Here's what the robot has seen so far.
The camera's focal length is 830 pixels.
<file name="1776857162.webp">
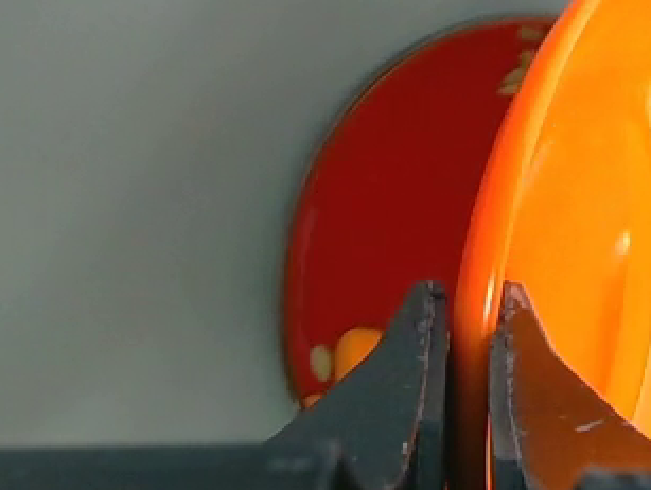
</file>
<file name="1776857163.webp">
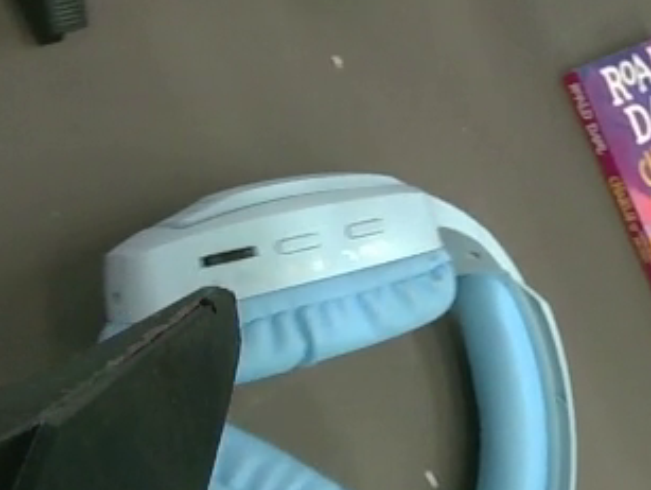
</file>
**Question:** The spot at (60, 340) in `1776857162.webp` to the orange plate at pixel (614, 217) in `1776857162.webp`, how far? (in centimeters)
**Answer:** My estimate is 13.8 cm.

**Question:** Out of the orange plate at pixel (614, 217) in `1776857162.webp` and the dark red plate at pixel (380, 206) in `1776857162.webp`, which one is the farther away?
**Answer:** Probably the dark red plate.

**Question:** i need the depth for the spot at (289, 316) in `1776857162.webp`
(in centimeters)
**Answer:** 22.1 cm.

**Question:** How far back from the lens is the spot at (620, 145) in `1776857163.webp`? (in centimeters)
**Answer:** About 46.5 cm.

